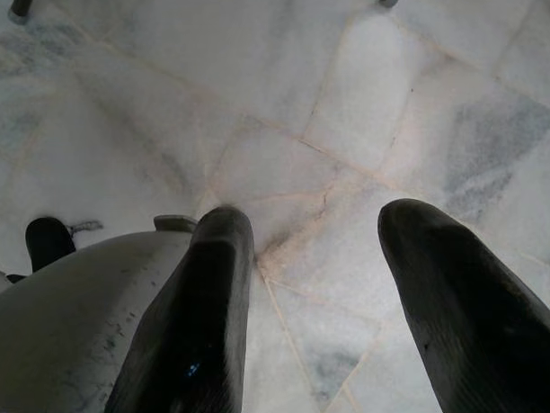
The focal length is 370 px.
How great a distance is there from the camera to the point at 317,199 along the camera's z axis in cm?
62.5

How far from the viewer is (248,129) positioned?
0.608 meters

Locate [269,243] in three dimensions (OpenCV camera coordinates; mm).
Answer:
(-10, 63, 627)

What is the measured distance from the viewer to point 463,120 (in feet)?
2.070

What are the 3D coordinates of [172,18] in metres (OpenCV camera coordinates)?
(-0.166, -0.306, 0.585)

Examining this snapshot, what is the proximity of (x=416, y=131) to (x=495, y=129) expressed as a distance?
0.470ft

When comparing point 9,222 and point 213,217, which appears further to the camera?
point 9,222

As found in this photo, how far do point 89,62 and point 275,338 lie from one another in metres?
0.557

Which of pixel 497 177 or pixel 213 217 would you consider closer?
pixel 213 217

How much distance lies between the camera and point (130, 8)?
0.581 metres

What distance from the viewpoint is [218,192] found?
618mm

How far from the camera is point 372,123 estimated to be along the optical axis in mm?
621

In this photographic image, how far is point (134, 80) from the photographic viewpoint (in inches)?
23.26

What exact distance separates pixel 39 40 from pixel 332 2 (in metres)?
0.481

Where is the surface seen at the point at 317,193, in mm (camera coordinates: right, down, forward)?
(73, -23, 625)

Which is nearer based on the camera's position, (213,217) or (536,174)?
(213,217)

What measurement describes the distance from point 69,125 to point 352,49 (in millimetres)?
484

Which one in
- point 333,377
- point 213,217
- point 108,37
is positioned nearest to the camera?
point 213,217

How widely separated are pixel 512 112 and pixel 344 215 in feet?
1.149

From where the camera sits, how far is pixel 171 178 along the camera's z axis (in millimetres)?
612

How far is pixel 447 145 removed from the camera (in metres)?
0.632

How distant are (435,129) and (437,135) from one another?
1.1cm

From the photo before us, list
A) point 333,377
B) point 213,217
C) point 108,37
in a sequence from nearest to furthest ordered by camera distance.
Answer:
point 213,217, point 108,37, point 333,377
